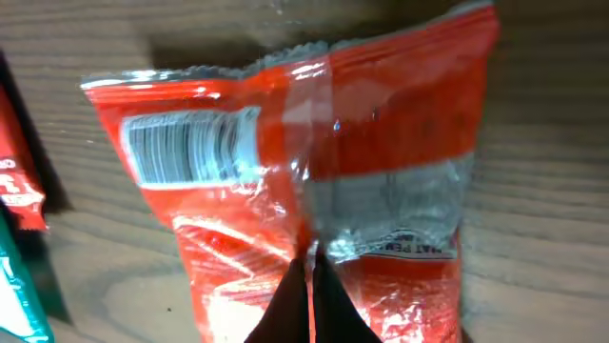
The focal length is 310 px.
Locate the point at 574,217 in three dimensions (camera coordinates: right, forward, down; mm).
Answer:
(82, 92, 14)

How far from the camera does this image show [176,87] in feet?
0.299

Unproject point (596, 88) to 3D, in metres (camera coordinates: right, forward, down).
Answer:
(0.076, 0.079, -0.021)

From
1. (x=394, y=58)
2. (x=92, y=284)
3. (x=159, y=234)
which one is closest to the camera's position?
(x=394, y=58)

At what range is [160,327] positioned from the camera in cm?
16.6

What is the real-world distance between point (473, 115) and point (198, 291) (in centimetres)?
10.1

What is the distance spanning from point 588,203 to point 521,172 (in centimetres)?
2.0

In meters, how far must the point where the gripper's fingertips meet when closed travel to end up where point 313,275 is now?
0.013

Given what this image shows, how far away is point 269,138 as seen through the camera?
0.078 m

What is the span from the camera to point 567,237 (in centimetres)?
9.4

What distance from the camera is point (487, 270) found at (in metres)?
0.105

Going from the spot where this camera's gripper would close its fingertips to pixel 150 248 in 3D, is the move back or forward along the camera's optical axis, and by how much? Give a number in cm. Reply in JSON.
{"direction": "forward", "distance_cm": 5.0}

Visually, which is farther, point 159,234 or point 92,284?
point 92,284

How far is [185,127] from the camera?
0.086m

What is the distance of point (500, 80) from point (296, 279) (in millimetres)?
76

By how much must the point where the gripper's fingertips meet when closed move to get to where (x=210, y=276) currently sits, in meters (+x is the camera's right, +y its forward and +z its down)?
(-0.030, 0.008, 0.001)

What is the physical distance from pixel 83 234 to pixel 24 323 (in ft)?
0.230

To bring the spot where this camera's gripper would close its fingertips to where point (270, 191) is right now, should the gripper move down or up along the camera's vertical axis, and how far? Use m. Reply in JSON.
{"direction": "up", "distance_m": 0.029}

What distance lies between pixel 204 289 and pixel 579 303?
0.409ft

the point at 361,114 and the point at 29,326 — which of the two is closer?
the point at 361,114

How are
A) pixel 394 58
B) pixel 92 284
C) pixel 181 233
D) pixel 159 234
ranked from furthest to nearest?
pixel 92 284 > pixel 159 234 > pixel 181 233 > pixel 394 58

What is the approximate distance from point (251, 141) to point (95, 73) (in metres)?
0.081

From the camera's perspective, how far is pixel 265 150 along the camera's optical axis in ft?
0.258

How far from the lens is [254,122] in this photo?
8.1cm

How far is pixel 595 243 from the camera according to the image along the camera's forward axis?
9.3 centimetres

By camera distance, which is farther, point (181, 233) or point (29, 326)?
point (29, 326)

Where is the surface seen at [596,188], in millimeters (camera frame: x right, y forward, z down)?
(84, 87, 5)
